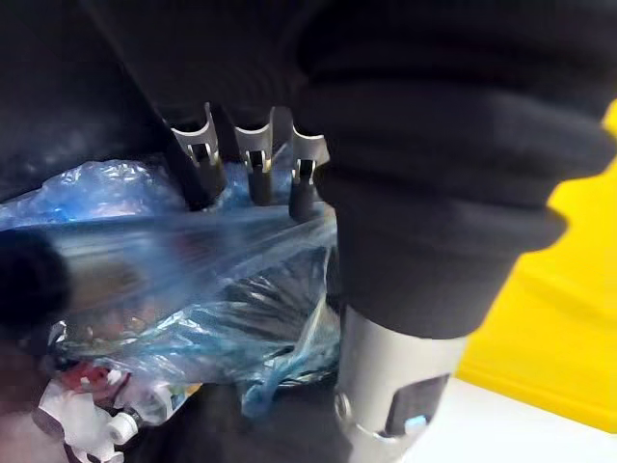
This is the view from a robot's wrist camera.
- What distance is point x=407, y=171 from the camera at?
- About 0.060 meters.
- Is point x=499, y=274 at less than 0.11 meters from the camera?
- Yes.
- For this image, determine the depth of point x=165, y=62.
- About 0.071 meters.
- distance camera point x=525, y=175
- About 0.061 meters.
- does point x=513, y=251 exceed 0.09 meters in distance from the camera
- No.
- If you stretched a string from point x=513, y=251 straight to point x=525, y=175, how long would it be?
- About 0.017 meters.
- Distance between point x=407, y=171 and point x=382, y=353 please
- About 0.047 meters.
